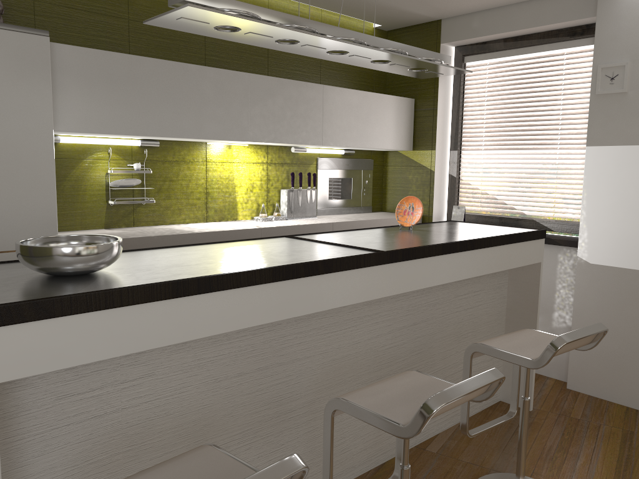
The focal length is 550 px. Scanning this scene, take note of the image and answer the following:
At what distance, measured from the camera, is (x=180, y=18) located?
1927mm

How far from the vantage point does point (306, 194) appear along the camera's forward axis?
13.8 ft

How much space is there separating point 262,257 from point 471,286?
1534 mm

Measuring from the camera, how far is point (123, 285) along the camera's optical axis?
159cm

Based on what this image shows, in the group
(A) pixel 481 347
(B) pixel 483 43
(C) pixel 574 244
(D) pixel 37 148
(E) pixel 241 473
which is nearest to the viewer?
(E) pixel 241 473

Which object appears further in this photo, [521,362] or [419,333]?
[419,333]

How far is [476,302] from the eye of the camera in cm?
325

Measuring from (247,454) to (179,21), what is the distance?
1.65 meters

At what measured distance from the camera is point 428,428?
9.98ft

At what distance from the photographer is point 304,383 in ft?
7.74

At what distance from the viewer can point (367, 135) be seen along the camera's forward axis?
432cm

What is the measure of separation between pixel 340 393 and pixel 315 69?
2719mm

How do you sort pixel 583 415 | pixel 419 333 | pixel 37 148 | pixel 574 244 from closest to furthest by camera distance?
1. pixel 37 148
2. pixel 419 333
3. pixel 583 415
4. pixel 574 244

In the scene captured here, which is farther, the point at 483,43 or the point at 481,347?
the point at 483,43

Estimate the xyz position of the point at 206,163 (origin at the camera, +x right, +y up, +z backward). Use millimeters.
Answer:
(-764, 519, -3755)

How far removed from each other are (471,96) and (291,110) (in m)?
1.63

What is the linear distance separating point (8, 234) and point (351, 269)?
161cm

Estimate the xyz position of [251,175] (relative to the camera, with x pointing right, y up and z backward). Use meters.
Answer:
(-0.49, 0.46, -4.02)

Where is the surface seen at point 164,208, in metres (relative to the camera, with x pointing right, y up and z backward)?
(-1.00, 0.20, -3.58)

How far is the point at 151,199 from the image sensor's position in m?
3.51

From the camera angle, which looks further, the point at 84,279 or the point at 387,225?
the point at 387,225

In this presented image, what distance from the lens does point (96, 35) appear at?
3174 mm

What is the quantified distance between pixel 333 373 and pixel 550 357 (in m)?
0.91
